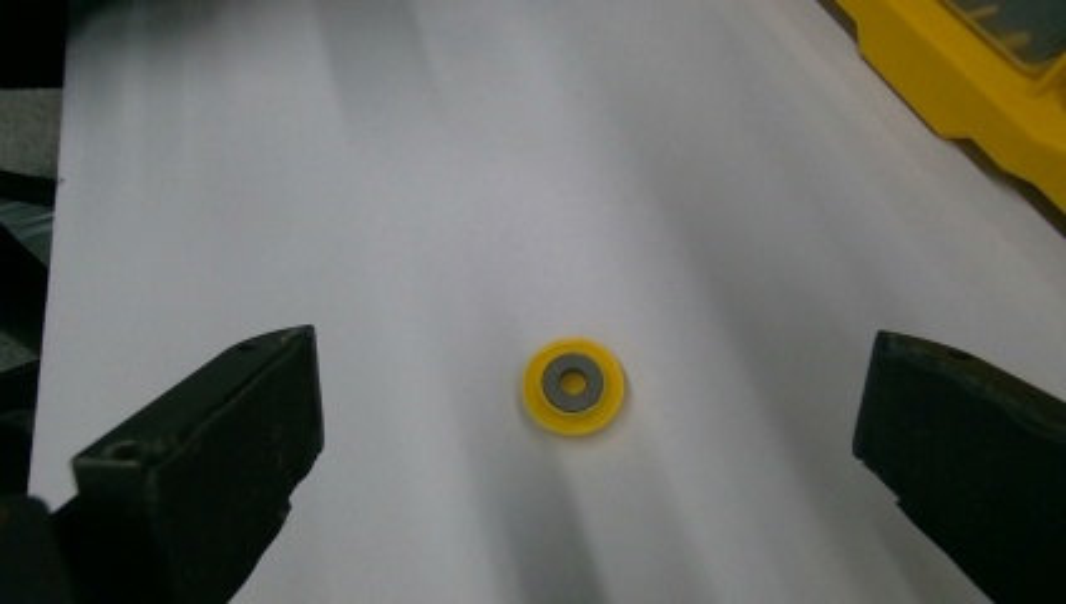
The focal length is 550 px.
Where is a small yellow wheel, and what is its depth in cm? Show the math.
Pixel: (574, 378)
Edges: (524, 386), (624, 386)
Size in the image = 624 - 524 = 100 px
Actual size ≈ 2.9 cm
Depth = focal length · actual size / size in the image = 550 · 2.9 / 100 = 15.9 cm
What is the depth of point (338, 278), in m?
0.189
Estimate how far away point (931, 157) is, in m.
0.194
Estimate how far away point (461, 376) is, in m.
0.169
